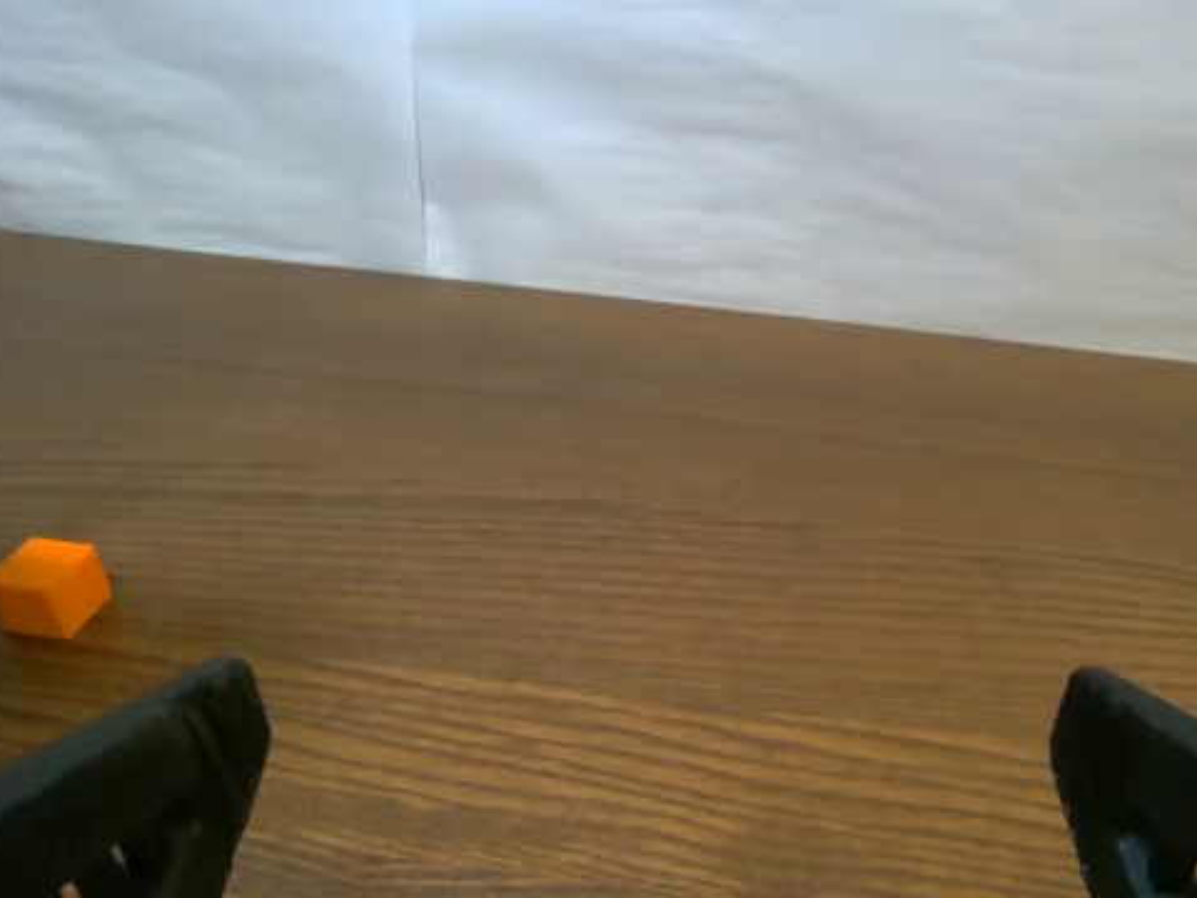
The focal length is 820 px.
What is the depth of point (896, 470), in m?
0.462
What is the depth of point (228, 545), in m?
0.368
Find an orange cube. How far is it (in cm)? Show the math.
Location: (46, 592)
Endpoints: (18, 549), (82, 626)
Span in pixels = √((82 - 18)² + (626 - 549)²) = 100 px
Real span ≈ 3.8 cm
Distance = focal length × real span / span in pixels = 820 × 3.8 / 100 = 31.2 cm
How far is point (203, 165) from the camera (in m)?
0.613
